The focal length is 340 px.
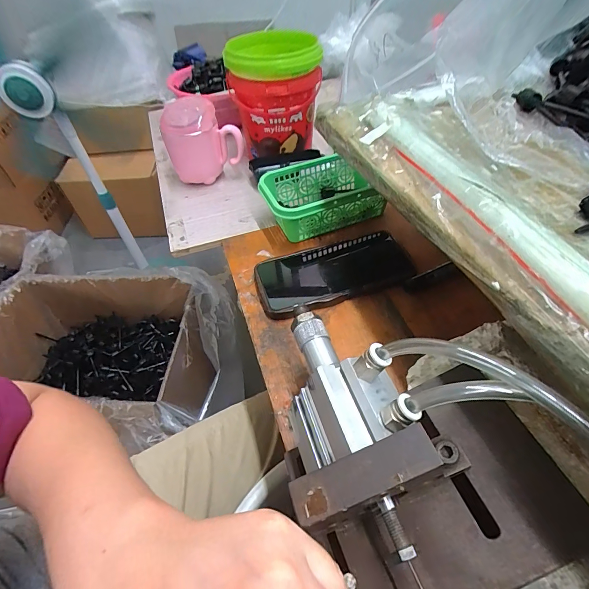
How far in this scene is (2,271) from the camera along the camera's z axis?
3.509ft

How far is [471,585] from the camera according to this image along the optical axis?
0.563ft

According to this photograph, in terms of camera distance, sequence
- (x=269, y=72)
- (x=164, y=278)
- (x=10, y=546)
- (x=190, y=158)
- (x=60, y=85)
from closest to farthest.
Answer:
(x=10, y=546), (x=269, y=72), (x=190, y=158), (x=164, y=278), (x=60, y=85)

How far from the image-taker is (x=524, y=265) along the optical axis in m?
0.17

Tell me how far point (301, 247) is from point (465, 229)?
0.732 ft

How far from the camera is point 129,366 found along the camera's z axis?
30.62 inches

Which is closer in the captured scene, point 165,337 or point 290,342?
point 290,342

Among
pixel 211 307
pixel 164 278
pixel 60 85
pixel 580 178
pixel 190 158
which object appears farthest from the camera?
pixel 60 85

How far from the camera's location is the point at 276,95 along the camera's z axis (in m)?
0.45

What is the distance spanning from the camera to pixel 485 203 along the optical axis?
194mm

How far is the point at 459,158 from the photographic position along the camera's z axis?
243 mm

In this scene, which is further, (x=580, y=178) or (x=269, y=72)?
(x=269, y=72)

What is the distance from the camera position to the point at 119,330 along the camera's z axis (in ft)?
2.67

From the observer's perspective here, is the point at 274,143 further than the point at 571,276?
Yes

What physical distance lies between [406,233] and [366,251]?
0.07 metres

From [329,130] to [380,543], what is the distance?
1.086 feet

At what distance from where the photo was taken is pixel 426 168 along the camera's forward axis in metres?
0.23

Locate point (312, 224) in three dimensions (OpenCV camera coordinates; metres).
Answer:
(0.021, -0.083, 0.398)

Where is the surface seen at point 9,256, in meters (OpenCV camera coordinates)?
(-0.874, -0.117, 1.028)

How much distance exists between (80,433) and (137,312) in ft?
2.25

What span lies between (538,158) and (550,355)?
168 millimetres

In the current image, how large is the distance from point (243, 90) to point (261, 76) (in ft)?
0.13

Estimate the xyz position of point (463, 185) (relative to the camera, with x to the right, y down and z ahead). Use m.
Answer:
(0.105, -0.068, 0.209)
